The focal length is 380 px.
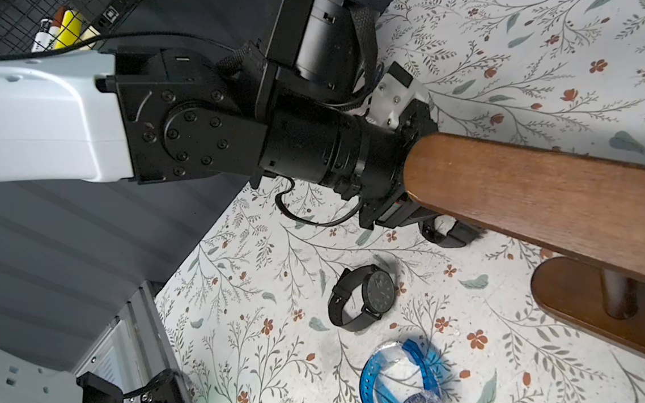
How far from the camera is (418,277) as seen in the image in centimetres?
37.7

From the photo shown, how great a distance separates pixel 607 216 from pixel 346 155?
0.536 ft

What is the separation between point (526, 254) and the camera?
32.0cm

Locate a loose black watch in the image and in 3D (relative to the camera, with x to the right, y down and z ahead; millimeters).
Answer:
(365, 297), at (43, 88, 362)

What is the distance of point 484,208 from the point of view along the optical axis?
0.681ft

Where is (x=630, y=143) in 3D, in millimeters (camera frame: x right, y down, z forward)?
(279, -49, 312)

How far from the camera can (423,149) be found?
0.804 feet

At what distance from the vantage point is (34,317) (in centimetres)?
63.0

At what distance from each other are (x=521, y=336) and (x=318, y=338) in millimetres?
212

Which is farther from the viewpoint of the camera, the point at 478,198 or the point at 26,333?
the point at 26,333

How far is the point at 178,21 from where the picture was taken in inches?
23.61

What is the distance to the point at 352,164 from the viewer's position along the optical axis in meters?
0.276

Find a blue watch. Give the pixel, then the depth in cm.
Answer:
(403, 382), 33.2 cm

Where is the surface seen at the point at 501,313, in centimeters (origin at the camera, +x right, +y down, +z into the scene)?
(15.7, 9.1, 30.8)

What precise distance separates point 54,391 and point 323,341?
0.234m

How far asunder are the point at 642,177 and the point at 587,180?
0.88 inches

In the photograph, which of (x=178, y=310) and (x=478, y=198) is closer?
(x=478, y=198)

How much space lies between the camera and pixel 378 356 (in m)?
0.343

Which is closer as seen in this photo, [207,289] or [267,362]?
[267,362]
